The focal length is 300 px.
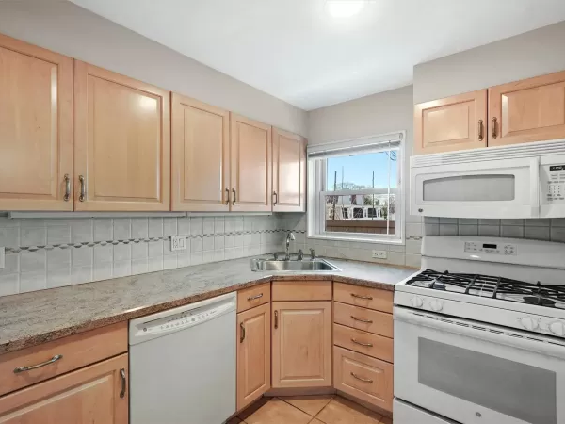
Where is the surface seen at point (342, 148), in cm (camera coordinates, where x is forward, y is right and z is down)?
(286, 55, -59)

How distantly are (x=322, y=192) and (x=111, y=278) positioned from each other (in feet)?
6.78

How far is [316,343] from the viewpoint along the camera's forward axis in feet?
7.04

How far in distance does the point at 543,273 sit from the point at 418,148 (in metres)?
1.03

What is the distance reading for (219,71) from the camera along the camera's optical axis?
2229 millimetres

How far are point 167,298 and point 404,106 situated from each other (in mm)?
2294

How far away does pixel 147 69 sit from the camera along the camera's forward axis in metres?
1.79

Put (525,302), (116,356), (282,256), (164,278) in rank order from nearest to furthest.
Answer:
(116,356), (525,302), (164,278), (282,256)

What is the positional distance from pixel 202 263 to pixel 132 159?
3.46ft

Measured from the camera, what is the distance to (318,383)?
7.03 feet

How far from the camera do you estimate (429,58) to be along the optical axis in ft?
7.00

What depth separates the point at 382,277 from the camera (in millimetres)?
2075

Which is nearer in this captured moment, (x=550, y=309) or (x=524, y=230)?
(x=550, y=309)

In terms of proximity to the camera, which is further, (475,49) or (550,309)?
(475,49)

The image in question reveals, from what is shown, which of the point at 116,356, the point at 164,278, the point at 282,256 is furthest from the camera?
the point at 282,256

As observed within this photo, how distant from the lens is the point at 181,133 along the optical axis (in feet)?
6.07

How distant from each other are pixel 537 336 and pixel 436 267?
2.51 ft

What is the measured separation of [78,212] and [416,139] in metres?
2.15

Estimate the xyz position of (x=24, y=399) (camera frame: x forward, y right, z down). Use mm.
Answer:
(991, -902, 653)

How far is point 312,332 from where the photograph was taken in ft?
7.01

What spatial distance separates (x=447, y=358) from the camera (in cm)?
167

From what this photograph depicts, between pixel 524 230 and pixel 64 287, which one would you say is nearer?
pixel 64 287

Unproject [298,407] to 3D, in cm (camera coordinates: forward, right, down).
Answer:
(209, 10, 134)
